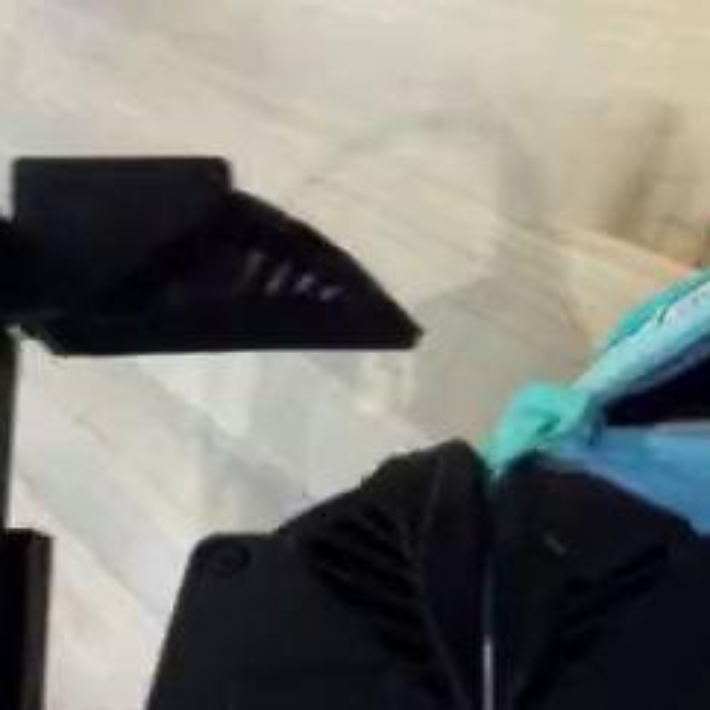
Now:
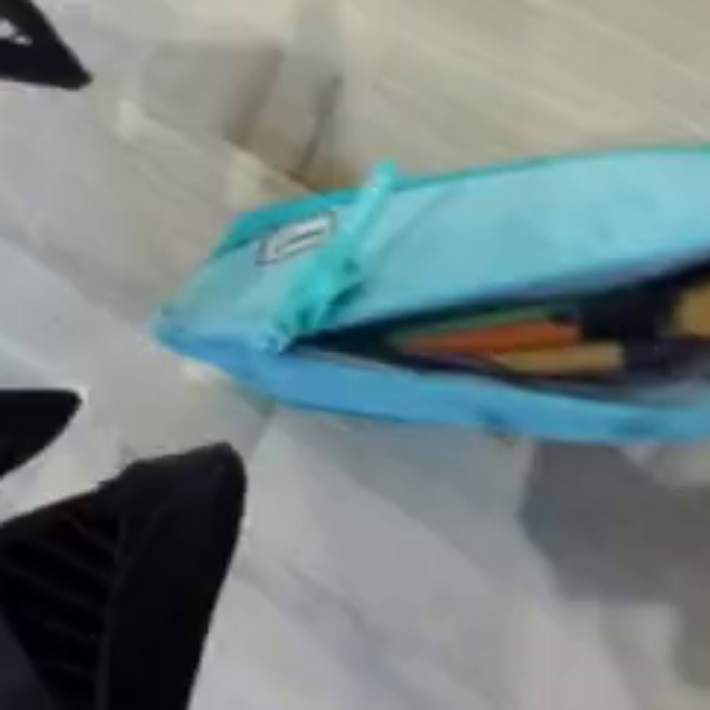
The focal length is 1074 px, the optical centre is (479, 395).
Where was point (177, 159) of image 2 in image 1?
[548, 270]
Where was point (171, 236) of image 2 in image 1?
[543, 363]
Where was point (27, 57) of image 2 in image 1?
moved
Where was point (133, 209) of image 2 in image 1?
[498, 337]
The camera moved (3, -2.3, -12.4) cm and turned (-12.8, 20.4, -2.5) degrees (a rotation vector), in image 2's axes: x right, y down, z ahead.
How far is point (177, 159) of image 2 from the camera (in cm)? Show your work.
In image 1: (548, 270)
Lens distortion: small
Without the rotation = (548, 270) rotated by (12.8, -20.4, 2.5) degrees = (159, -3)
Parallax in y = -3 − 159 = -162 px
Pixels from centre = -3 − 395 = -398 px
Depth = (focal length × move down − pixels from centre × move ahead) ÷ parallax = (1074 × (-2.3) − (-398) × (-12.4)) ÷ (-162) = (-2470.2 − 4935.2) ÷ (-162) = -7405.4 ÷ (-162) = 45.7 cm
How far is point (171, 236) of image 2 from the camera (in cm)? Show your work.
In image 1: (543, 363)
Lens distortion: small
Without the rotation = (543, 363) rotated by (12.8, -20.4, 2.5) degrees = (152, 102)
Parallax in y = 102 − 236 = -134 px
Pixels from centre = 102 − 395 = -293 px
Depth = (focal length × move down − pixels from centre × move ahead) ÷ parallax = (1074 × (-2.3) − (-293) × (-12.4)) ÷ (-134) = (-2470.2 − 3633.2) ÷ (-134) = -6103.4 ÷ (-134) = 45.5 cm
